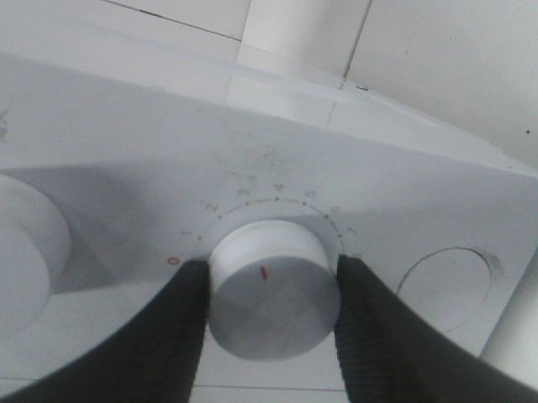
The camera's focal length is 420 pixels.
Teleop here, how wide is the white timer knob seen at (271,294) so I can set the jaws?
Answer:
Roughly 1.3 in.
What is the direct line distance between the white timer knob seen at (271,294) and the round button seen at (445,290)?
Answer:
Roughly 2.8 in.
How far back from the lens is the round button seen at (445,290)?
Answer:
Roughly 5.7 in.
